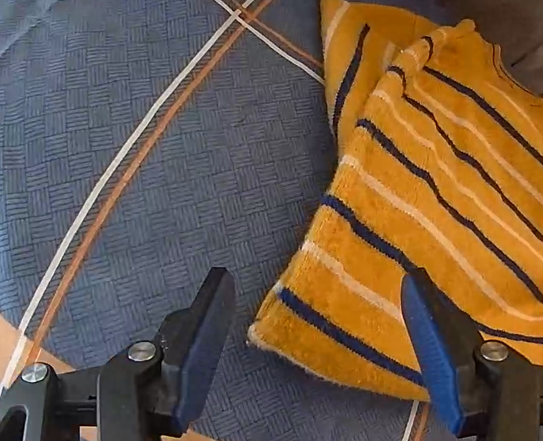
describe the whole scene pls A mustard yellow knit garment with navy and pale stripes lies loosely folded on a blue fabric surface with a woven-look pattern. The surface has white and orange-brown lines crossing it. Two dark gripper fingers reach in from the bottom of the frame, one of them over the garment.
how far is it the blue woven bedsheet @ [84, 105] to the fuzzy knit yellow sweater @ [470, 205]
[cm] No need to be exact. 21
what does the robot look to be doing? probably picking up or folding a striped garment
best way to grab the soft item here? pinch a folded edge and lift gently
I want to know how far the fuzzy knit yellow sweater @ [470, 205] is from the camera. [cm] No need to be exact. 19
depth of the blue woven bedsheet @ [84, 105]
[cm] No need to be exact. 16
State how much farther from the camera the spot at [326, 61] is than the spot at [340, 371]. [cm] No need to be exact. 5
